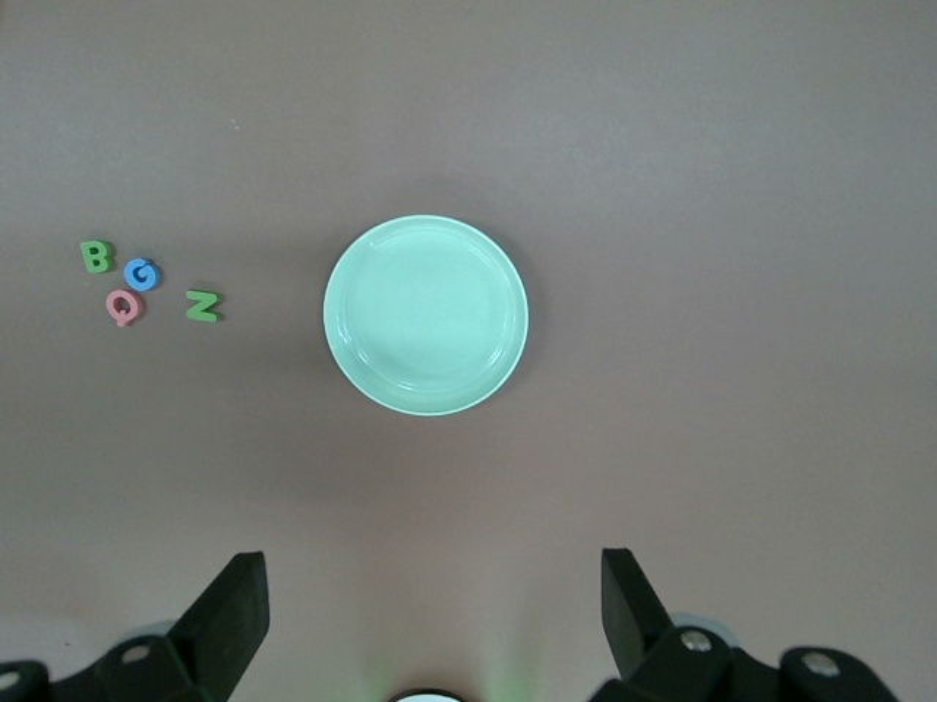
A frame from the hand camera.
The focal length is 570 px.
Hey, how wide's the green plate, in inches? That'd be about 7.8 inches.
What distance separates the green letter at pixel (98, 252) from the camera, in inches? Maybe 22.2 inches.
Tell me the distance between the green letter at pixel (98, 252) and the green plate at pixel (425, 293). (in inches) Looks like 13.0 inches.
